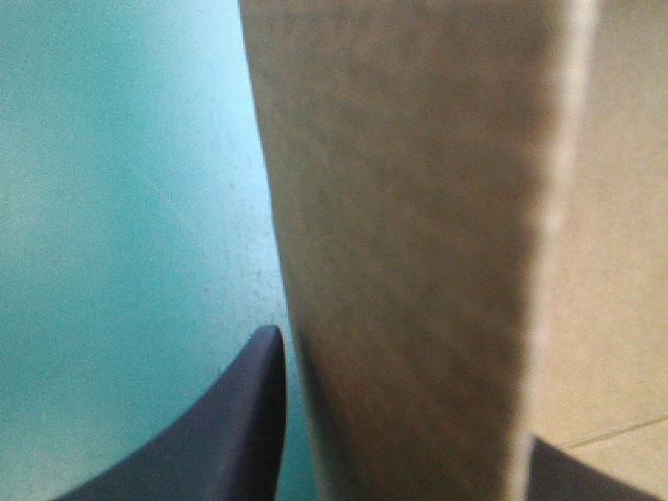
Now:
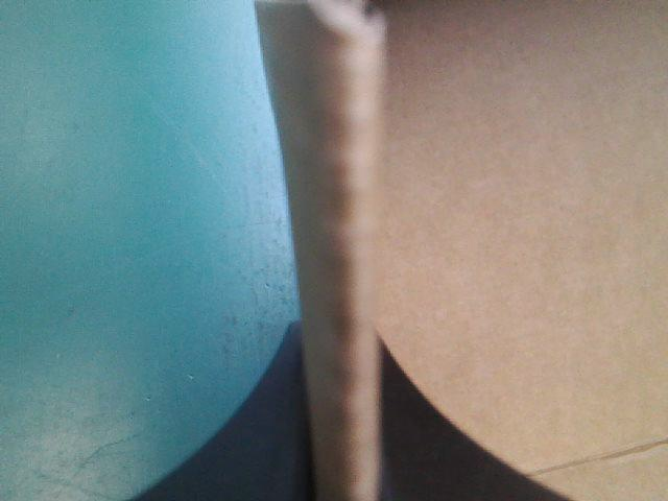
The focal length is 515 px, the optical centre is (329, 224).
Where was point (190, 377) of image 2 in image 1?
hidden
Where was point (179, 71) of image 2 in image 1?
[157, 135]
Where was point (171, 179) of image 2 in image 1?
[153, 237]
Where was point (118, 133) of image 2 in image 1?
[100, 196]
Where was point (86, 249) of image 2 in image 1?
[71, 310]
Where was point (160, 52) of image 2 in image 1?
[139, 118]
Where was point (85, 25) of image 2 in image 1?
[66, 96]
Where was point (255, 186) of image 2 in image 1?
[234, 240]
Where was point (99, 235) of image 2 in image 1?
[84, 295]
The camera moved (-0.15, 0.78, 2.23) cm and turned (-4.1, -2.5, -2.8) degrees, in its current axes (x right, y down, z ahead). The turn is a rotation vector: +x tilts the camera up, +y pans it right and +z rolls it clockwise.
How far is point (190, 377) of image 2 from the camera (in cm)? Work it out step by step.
Same point in image 1: hidden, so can't triangulate
Estimated depth: about 33.6 cm
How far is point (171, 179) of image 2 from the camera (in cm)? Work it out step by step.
Same point in image 1: (153, 237)
Lens distortion: small
Corrected for the turn = (153, 237) rotated by (4.1, 2.5, 2.8) degrees = (178, 192)
Parallax in y = 192 - 179 = 13 px
Pixels from centre = 192 - 224 = -32 px
Depth = (focal length * move down - pixels from centre * move ahead) / parallax = (515 * 0.78 - (-32) * 2.23) / 13 = (401.7 - (-71.36)) / 13 = 473.06 / 13 = 36.4 cm
